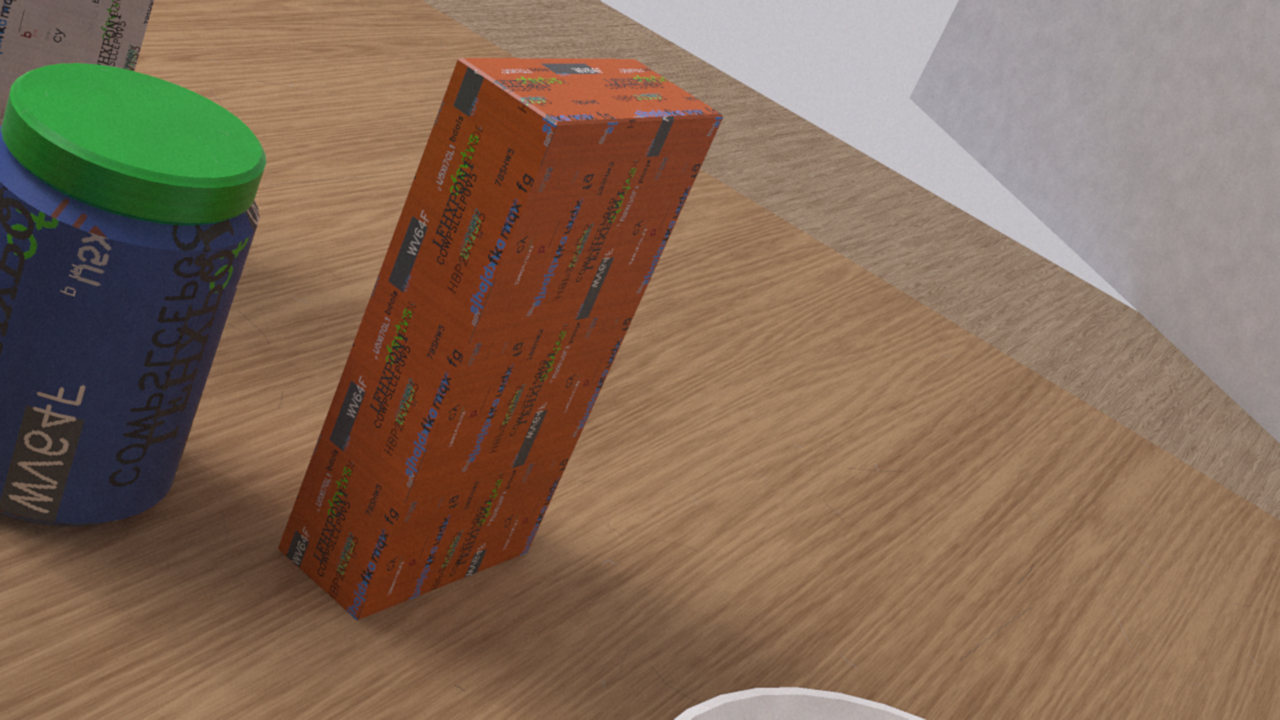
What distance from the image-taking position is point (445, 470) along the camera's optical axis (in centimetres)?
48.7

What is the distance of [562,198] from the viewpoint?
450mm

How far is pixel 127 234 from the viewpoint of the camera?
434 mm

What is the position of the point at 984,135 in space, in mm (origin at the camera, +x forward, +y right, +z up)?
(5309, 1130, 737)

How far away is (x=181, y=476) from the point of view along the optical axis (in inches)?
20.74

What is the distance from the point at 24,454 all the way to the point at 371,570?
4.14 inches

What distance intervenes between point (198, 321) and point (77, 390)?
0.038 meters

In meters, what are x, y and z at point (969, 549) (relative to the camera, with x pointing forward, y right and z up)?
(0.706, 0.144, -0.083)

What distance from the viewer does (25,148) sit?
1.415ft

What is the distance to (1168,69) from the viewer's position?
181.72 inches

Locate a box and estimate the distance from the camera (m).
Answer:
[493,321], 0.459 m

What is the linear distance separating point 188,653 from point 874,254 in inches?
145.37

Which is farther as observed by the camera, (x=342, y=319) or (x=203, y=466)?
(x=342, y=319)

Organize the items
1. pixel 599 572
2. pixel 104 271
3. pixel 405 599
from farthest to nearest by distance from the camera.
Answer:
pixel 599 572 → pixel 405 599 → pixel 104 271

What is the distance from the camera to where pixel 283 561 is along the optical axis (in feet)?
1.672

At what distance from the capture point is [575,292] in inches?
19.15

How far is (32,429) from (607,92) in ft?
0.621

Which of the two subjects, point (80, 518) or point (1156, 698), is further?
point (1156, 698)
